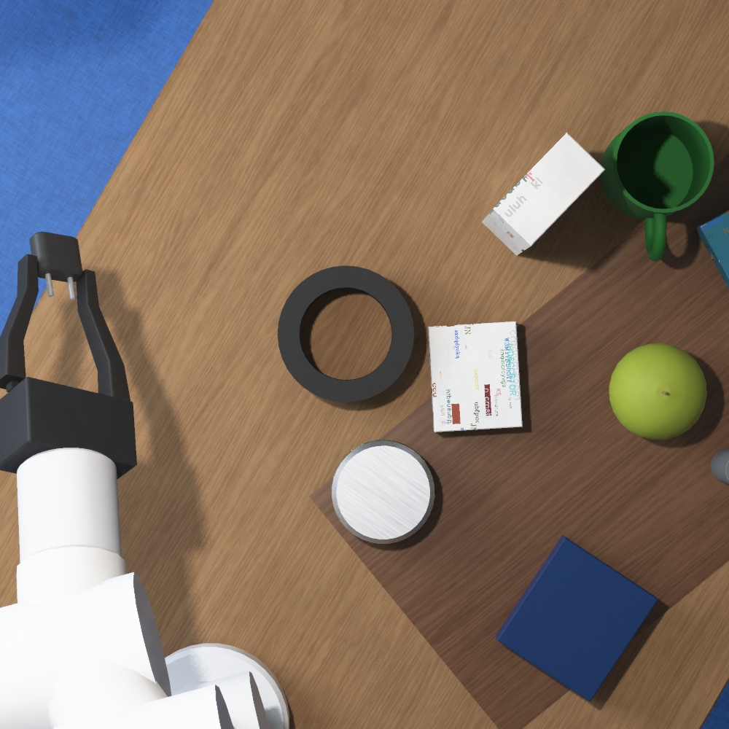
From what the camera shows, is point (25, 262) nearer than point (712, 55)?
Yes

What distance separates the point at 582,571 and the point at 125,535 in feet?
1.252

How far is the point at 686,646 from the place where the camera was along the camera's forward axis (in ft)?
6.786

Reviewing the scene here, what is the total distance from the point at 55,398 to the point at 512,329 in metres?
0.455

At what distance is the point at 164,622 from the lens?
2.068 m

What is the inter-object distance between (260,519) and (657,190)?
43.0 centimetres

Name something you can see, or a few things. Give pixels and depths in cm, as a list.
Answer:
- can (383,491): 203.2 cm
- box (576,618): 203.6 cm

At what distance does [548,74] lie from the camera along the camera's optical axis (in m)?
2.067

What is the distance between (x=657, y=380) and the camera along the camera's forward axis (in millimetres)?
1995

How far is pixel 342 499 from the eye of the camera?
2.032m

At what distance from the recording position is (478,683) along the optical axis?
2068 mm

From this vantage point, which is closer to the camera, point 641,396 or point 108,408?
point 108,408

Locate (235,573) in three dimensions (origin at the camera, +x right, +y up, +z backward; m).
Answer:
(-0.108, -0.175, -2.068)

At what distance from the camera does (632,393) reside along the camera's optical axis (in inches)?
78.75

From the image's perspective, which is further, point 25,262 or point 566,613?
point 566,613

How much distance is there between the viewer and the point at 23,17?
2892 mm

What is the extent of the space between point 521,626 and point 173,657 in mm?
288

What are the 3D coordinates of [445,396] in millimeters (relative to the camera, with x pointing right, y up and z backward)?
(67, -27, -2036)
